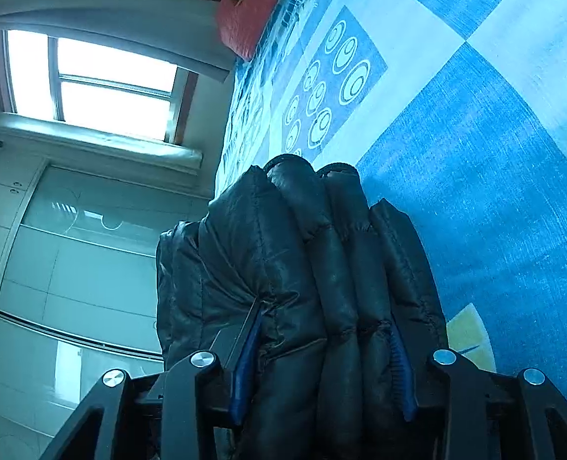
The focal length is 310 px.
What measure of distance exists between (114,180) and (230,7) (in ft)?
6.038

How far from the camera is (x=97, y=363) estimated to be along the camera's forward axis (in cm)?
159.9

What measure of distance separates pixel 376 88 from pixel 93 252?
2332mm

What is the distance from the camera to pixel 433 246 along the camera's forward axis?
0.105 m

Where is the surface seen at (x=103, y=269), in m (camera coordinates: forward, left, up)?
(1.927, 1.317, -0.290)

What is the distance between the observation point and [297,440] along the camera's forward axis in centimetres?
7.8

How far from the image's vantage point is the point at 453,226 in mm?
97

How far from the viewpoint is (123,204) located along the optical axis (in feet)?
7.392

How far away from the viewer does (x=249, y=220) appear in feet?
0.387

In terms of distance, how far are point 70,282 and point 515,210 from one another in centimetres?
235.2

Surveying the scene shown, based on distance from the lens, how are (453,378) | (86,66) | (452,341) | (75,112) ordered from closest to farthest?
(453,378), (452,341), (86,66), (75,112)

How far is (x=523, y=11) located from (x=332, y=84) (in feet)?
0.558

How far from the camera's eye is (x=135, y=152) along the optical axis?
1.980 m

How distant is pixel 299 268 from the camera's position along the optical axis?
0.107 meters

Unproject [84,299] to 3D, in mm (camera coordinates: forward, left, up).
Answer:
(1752, 1401, -477)

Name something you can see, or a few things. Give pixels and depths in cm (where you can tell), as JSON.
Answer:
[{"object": "window", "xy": [96, 83]}, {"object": "jacket", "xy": [305, 282], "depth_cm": 10.5}, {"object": "bed cover", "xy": [549, 153], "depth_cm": 6.0}]

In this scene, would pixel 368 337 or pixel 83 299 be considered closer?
pixel 368 337

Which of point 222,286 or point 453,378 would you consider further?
point 222,286
